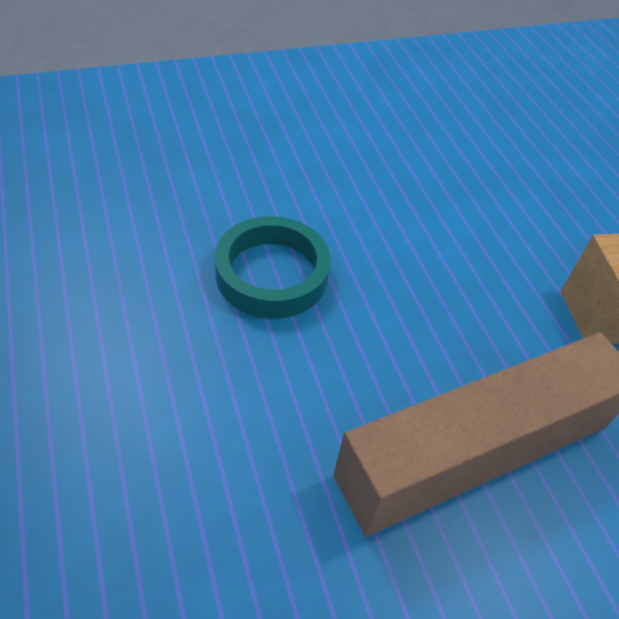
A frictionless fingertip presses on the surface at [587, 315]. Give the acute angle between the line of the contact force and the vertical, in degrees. 90
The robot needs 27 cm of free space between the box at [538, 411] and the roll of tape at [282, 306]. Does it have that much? No
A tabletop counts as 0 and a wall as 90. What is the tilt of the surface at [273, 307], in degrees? 90
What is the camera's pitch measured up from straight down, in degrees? 39
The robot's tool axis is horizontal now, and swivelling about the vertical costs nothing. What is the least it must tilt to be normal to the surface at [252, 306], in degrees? 0
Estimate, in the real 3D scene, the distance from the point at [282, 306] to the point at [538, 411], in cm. 22
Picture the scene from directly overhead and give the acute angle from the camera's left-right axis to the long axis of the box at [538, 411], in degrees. 25
